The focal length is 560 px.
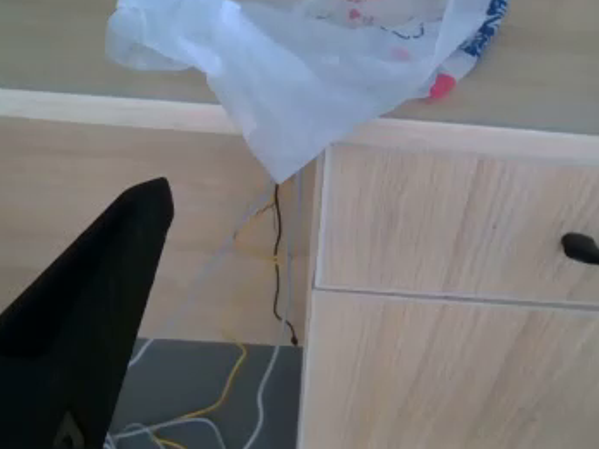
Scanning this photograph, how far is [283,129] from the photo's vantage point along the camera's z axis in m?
0.242

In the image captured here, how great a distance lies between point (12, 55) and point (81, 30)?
47 mm

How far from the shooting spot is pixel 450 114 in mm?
303

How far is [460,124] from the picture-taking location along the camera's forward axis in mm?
297

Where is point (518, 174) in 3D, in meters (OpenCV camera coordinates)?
(0.126, -0.028, 0.316)

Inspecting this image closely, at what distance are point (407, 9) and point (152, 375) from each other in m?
0.989

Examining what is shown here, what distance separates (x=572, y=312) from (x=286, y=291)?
2.350 ft

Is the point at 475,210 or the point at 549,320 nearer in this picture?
the point at 475,210

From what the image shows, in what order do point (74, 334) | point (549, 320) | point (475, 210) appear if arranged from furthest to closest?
1. point (549, 320)
2. point (475, 210)
3. point (74, 334)

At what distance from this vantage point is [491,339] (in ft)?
1.408

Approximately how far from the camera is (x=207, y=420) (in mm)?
1126

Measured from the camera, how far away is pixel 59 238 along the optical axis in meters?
1.062

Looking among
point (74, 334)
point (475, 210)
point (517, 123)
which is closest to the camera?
point (74, 334)

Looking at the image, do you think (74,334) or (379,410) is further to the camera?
(379,410)

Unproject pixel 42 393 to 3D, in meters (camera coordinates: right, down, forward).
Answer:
(-0.032, 0.021, 0.076)

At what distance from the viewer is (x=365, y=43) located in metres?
0.292

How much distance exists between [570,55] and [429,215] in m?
0.151

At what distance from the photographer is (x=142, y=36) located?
246 millimetres

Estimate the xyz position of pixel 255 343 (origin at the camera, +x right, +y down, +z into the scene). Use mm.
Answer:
(-89, 253, 1227)

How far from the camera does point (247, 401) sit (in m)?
1.145

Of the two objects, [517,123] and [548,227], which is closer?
[517,123]

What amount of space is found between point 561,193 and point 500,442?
0.325m

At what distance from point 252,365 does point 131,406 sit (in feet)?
0.795
